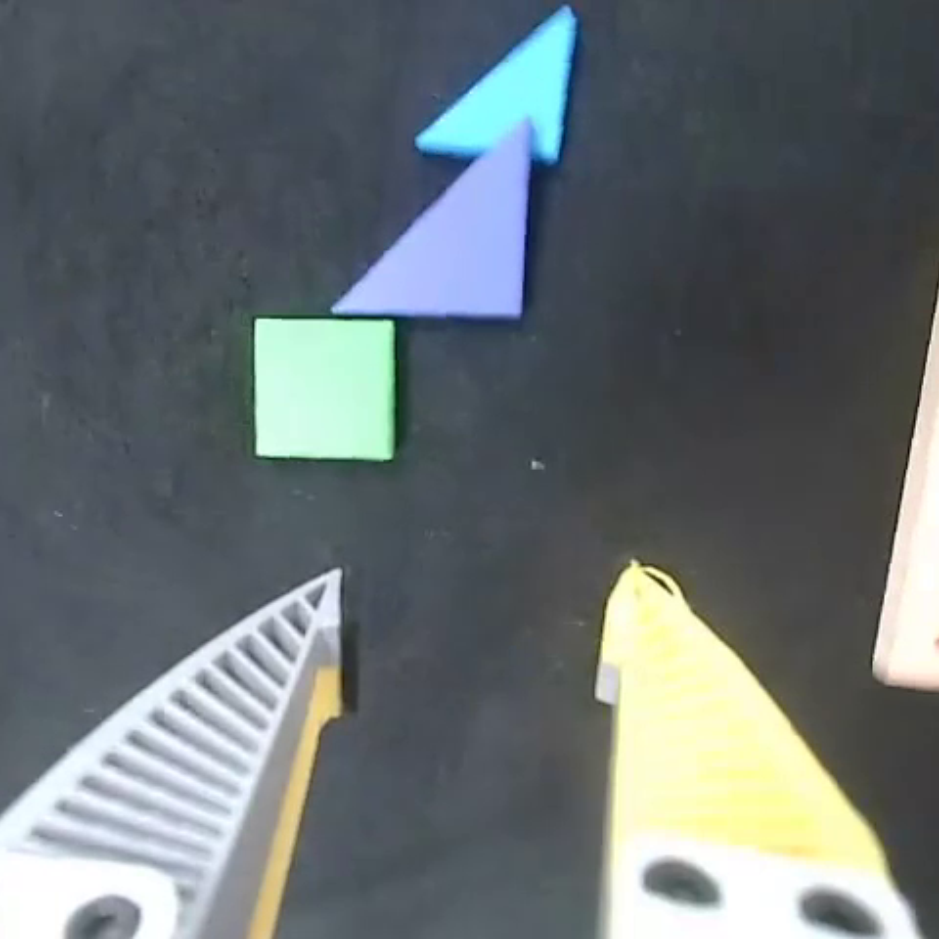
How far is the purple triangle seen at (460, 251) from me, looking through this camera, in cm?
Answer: Approximately 21.9cm.
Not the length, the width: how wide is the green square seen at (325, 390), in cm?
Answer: Approximately 3.6cm.
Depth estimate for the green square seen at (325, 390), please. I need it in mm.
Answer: Approximately 223mm.
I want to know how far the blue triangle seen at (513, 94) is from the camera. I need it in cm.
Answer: Approximately 21.5cm.
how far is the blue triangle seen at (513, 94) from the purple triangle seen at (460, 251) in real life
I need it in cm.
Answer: Approximately 3.9cm.
